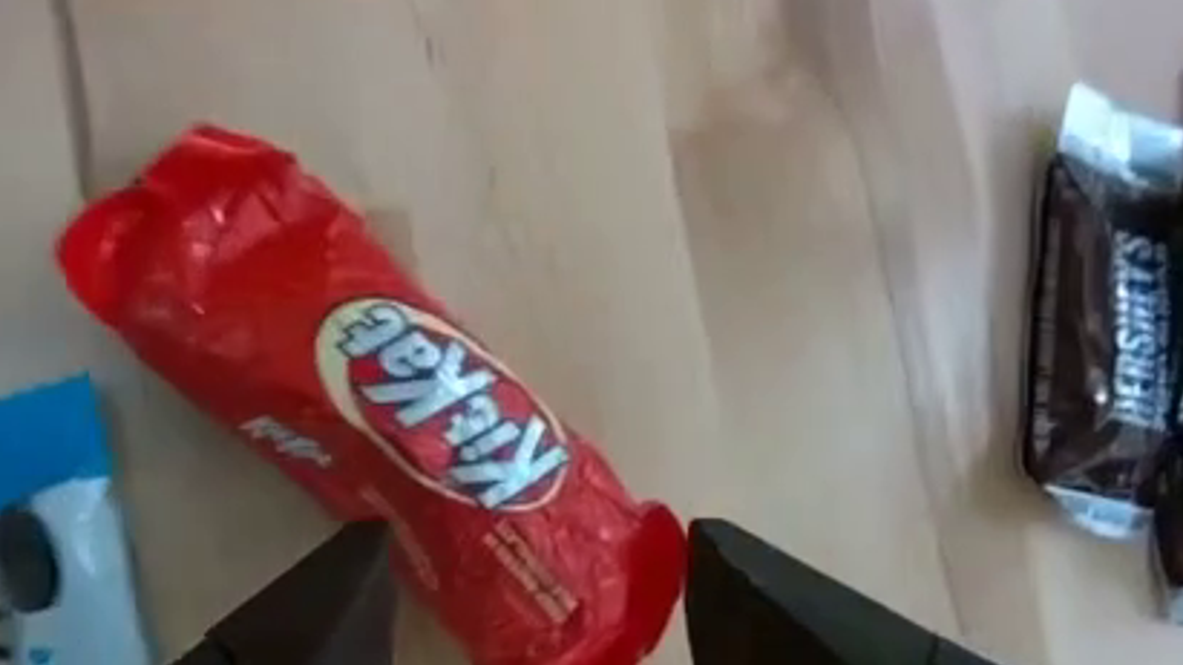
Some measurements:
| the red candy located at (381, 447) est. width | 2.8 centimeters |
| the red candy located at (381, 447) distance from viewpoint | 11.3 centimeters |
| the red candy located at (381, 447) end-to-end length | 8.7 centimeters |
